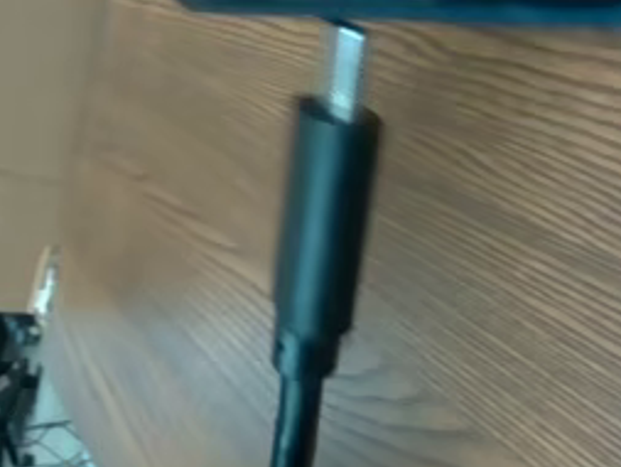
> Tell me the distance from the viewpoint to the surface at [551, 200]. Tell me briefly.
Close to 318 mm.
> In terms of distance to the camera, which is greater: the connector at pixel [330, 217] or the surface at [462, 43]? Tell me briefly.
My answer is the surface at [462, 43].
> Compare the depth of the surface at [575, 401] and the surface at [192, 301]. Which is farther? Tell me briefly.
I'd go with the surface at [192, 301].
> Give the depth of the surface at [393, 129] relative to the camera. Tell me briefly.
Maybe 403 mm.
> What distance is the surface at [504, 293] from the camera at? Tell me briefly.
333 mm.
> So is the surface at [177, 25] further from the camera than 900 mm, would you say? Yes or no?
No
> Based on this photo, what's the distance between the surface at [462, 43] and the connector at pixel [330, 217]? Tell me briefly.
The distance is about 306 mm.
